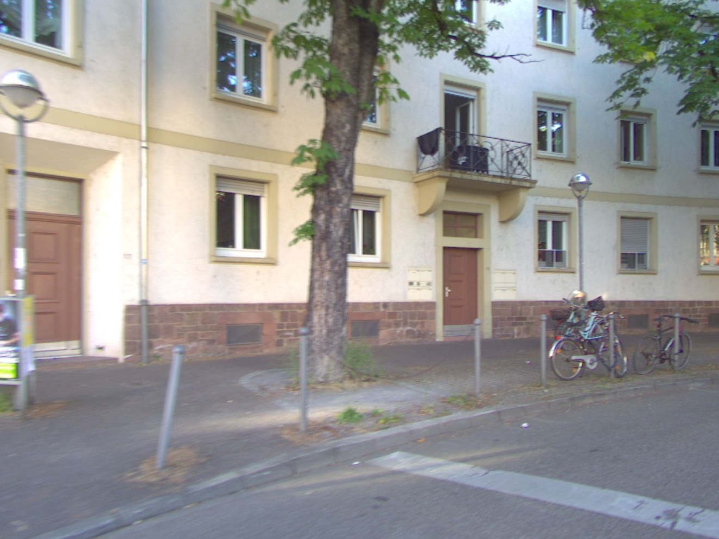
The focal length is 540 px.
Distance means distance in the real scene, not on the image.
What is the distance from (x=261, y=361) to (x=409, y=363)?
2.63 m

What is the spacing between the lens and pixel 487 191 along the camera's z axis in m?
14.4

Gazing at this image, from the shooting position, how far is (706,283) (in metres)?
17.2

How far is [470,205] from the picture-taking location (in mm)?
14090

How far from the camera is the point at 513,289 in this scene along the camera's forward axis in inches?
579

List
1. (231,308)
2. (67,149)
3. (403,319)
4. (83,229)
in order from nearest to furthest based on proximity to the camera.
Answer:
(67,149) → (83,229) → (231,308) → (403,319)

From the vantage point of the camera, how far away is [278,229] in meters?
11.0

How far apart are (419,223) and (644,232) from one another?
790 centimetres

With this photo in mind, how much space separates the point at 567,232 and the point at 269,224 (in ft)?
29.9

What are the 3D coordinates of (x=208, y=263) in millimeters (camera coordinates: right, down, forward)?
(-2879, -101, 10088)

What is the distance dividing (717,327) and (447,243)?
9.62 meters

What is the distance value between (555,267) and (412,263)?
15.2 feet

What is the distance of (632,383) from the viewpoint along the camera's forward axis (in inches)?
333

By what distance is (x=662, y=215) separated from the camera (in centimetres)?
1681

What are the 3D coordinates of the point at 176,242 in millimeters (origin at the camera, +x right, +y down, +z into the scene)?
(-3372, -486, 9683)

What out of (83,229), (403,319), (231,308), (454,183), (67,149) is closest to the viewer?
(67,149)

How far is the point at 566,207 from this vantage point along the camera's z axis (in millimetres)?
15509

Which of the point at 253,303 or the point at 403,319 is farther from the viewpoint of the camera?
the point at 403,319

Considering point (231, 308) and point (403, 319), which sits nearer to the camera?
point (231, 308)

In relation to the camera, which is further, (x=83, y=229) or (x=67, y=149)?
(x=83, y=229)

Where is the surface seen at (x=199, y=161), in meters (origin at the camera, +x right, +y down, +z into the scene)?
(-3.03, -1.97, 10.06)

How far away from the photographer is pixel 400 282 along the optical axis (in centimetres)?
1293

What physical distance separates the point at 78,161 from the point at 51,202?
2.78 feet
